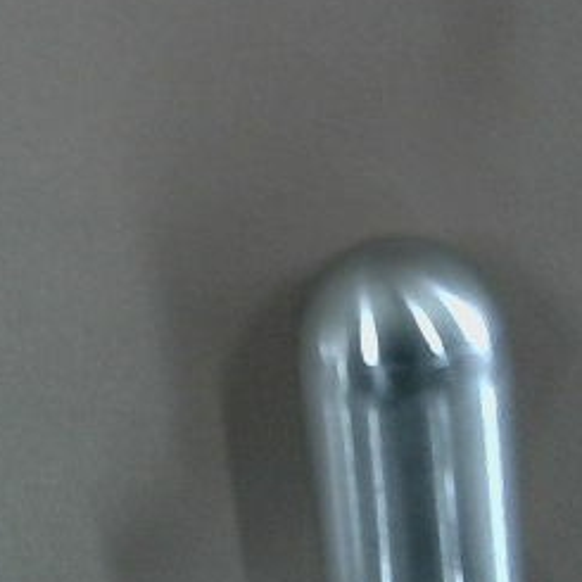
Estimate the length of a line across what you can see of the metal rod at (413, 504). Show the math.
True size ≈ 2.5 cm
Edges: (323, 511), (517, 497)
Size in pixels = √((517 − 323)² + (511 − 497)²) = 195 px
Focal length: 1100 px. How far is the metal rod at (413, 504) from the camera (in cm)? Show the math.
Depth = focal length × true size ÷ size in pixels = 1100 × 2.5 ÷ 195 = 14.1 cm
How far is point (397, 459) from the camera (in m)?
0.133
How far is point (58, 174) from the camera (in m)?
0.133
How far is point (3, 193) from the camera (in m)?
0.134
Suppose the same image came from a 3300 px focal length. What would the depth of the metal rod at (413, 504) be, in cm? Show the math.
Depth = focal length × true size ÷ size in pixels = 3300 × 2.5 ÷ 195 = 42.3 cm
